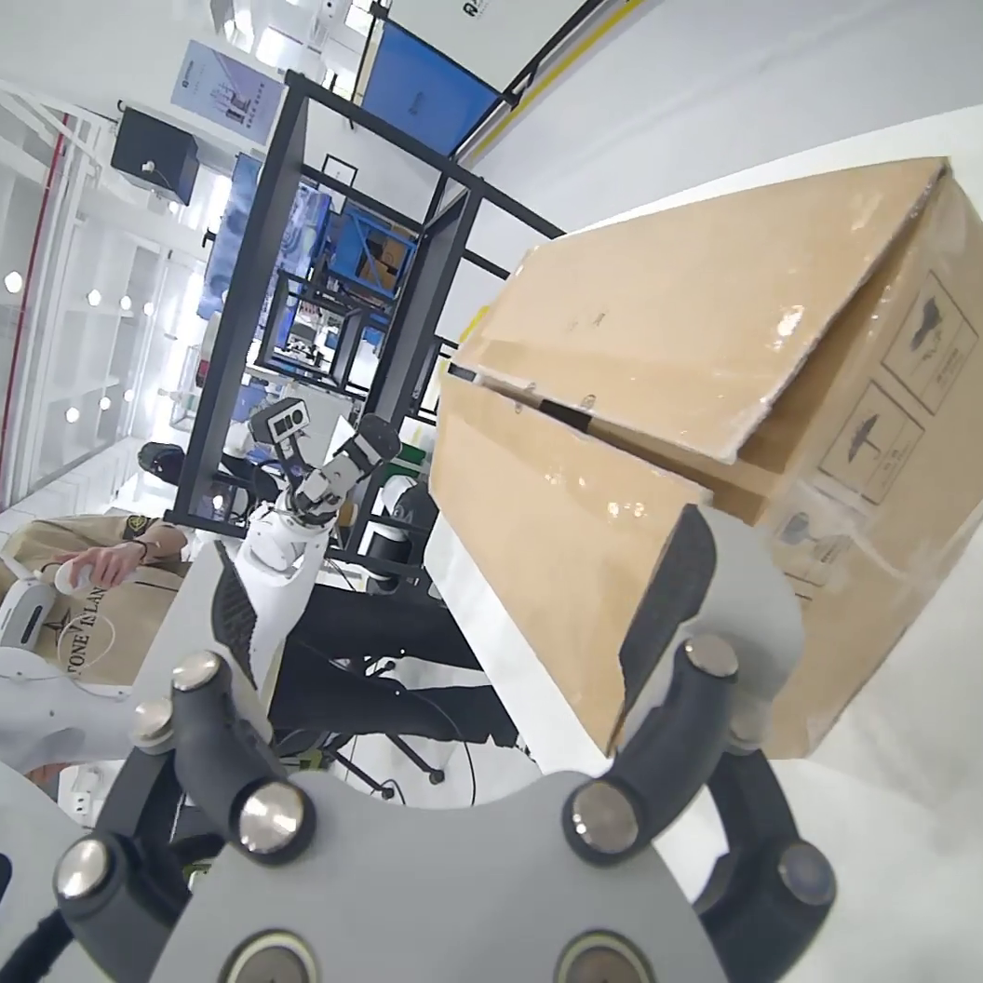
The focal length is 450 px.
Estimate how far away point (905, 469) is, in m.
0.162
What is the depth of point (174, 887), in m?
0.062
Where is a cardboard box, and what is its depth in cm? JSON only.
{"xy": [828, 359], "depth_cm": 14.1}
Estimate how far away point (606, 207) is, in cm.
162.7
